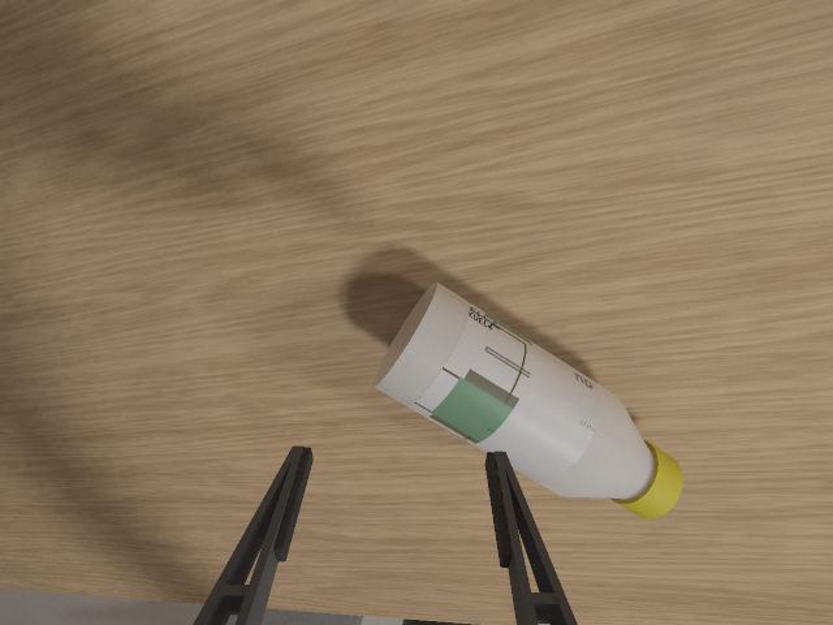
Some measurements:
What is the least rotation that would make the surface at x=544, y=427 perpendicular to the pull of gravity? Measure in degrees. 26 degrees
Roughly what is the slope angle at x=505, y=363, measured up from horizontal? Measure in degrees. 56 degrees
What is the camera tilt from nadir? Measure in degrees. 30 degrees
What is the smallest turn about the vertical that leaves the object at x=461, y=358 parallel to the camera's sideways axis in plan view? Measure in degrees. 31 degrees
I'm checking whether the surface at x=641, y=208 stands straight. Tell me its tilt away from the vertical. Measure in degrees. 90 degrees
